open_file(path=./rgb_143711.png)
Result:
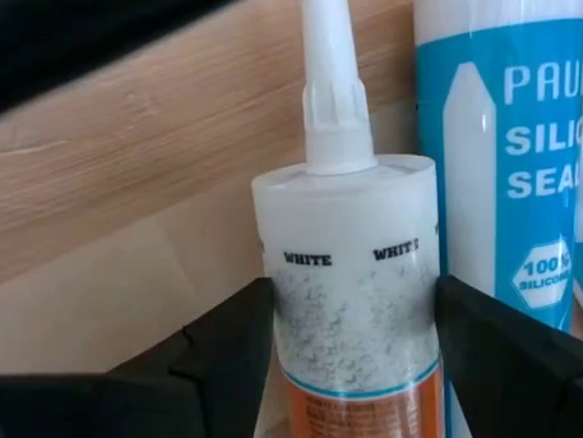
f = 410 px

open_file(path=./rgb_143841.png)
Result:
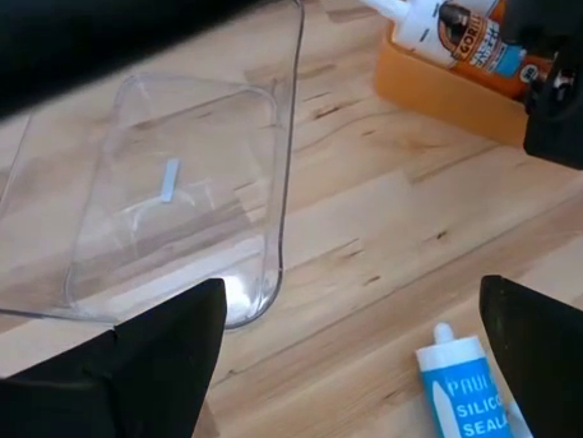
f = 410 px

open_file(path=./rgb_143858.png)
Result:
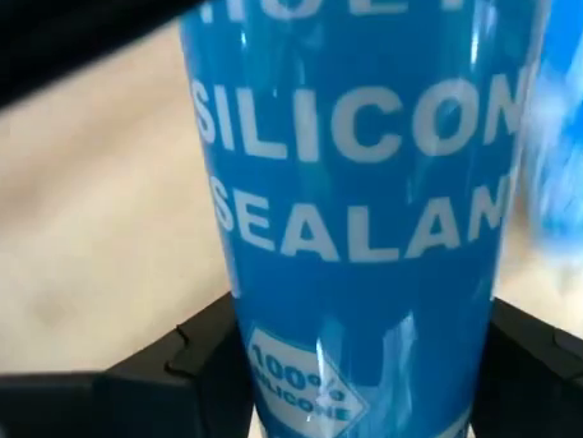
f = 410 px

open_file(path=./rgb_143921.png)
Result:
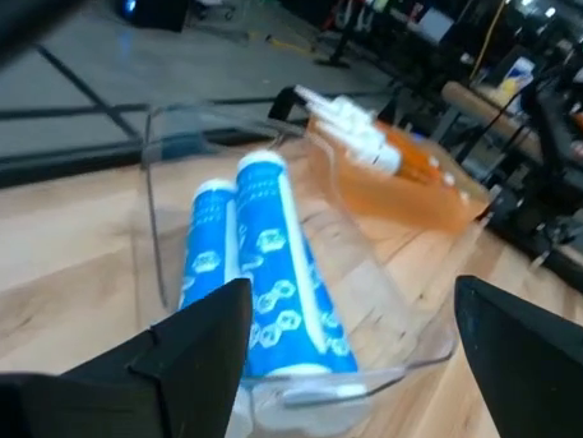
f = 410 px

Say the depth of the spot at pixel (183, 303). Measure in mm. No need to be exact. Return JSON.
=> {"value_mm": 281}
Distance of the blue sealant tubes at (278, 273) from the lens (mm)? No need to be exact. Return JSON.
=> {"value_mm": 273}
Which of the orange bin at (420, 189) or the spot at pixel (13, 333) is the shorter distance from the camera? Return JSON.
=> {"value": "spot at pixel (13, 333)"}
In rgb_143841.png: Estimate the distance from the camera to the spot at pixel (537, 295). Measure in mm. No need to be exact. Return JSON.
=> {"value_mm": 87}
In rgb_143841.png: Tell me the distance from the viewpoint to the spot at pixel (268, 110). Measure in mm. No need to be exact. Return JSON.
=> {"value_mm": 396}
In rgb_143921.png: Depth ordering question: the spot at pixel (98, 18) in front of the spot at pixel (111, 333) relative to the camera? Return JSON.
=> {"value": false}
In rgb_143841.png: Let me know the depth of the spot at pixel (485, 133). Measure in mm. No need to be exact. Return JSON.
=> {"value_mm": 402}
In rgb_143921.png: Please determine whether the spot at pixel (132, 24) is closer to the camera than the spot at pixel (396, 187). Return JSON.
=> {"value": false}
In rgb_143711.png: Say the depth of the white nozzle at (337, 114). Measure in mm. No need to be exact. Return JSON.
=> {"value_mm": 98}
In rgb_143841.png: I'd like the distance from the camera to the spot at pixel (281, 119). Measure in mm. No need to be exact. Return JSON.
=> {"value_mm": 394}
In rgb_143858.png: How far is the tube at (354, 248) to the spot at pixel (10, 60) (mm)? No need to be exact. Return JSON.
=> {"value_mm": 227}
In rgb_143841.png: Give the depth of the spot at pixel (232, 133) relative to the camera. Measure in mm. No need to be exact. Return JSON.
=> {"value_mm": 383}
